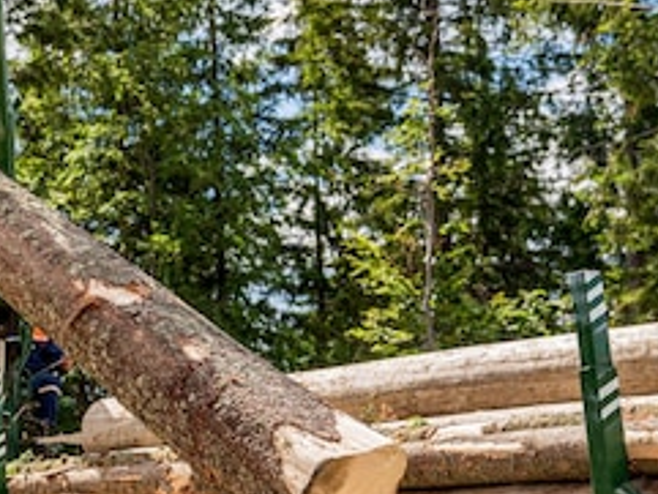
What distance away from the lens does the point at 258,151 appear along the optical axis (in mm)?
27044

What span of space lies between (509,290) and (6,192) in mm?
18997

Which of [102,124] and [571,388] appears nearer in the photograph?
[571,388]

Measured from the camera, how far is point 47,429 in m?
10.1

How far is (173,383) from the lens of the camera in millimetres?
6678

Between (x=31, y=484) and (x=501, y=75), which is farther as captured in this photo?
(x=501, y=75)

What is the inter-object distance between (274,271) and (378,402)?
18.6m

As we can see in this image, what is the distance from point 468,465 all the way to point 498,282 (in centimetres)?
1902

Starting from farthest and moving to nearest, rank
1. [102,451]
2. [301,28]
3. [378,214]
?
1. [301,28]
2. [378,214]
3. [102,451]

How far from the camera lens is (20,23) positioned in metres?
25.5

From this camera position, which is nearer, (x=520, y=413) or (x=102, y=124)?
(x=520, y=413)

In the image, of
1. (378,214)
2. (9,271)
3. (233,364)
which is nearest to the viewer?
(233,364)

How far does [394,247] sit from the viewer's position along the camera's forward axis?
20.8 m

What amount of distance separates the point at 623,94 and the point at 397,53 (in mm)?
5587

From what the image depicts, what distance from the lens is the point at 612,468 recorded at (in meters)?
6.18

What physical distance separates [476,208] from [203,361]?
735 inches

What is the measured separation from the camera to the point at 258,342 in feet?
85.7

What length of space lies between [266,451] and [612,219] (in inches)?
628

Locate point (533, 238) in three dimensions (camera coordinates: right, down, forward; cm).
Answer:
(334, -12, 2729)

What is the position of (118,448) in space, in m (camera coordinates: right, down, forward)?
(-1.22, 1.17, 9.34)

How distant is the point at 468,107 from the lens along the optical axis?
25807 millimetres

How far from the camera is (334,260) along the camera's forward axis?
91.6 feet

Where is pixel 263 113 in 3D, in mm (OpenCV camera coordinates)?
(-1160, -2344, 28745)
